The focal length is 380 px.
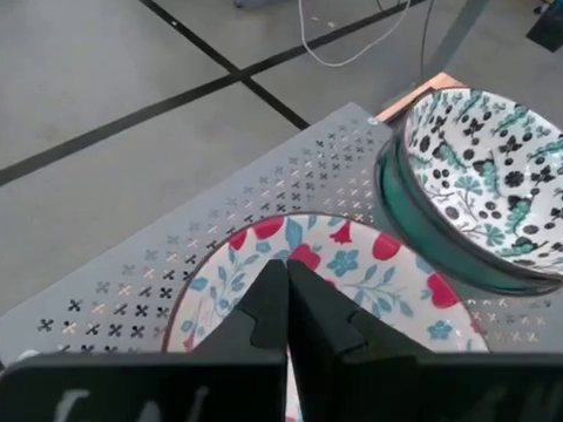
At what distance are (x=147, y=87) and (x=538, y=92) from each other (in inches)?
99.05

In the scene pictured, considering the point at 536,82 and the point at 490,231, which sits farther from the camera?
the point at 536,82

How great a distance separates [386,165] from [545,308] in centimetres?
15.8

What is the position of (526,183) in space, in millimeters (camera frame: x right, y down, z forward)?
(151, -17, 246)

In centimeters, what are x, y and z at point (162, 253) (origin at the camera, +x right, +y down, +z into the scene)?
(-7.0, 2.5, 21.7)

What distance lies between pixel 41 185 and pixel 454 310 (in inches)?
59.35

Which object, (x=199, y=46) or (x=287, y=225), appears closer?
(x=287, y=225)

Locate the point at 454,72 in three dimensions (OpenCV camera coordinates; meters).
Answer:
(1.115, -0.900, 2.542)

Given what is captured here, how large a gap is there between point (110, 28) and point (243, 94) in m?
0.828

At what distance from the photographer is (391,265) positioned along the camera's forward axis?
161 millimetres

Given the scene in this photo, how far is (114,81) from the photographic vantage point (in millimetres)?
1734

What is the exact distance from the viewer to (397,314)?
0.539 feet

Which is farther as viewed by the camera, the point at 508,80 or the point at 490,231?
the point at 508,80

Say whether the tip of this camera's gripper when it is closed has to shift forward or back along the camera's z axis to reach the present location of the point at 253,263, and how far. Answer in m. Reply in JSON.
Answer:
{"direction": "forward", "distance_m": 0.037}

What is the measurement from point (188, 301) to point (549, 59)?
3.676 meters

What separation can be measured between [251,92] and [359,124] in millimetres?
1699

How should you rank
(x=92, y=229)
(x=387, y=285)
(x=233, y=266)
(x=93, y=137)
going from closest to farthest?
(x=233, y=266), (x=387, y=285), (x=92, y=229), (x=93, y=137)

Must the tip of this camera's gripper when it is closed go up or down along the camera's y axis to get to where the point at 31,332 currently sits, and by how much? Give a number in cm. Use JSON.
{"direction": "down", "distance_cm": 4.0}

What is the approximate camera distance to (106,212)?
1.319 metres

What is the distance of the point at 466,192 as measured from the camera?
0.830 feet

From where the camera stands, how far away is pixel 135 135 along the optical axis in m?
1.565

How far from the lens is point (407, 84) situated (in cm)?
231.0

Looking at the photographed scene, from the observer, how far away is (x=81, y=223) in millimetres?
1271

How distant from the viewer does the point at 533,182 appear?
0.797 ft

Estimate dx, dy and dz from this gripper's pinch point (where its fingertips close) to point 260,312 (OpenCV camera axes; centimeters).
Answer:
(-0.6, -0.1, -3.7)

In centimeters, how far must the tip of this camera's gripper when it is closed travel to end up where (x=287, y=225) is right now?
4.4

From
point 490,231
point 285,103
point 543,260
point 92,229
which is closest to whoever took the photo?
point 543,260
